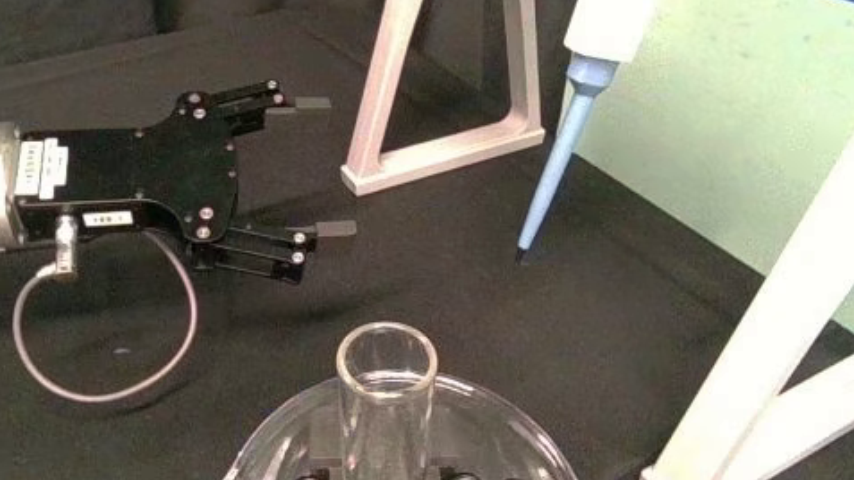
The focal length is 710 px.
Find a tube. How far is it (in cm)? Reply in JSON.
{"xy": [385, 360], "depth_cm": 14.5}
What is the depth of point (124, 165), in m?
0.319
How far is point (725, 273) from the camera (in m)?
0.422
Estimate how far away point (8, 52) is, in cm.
67.7
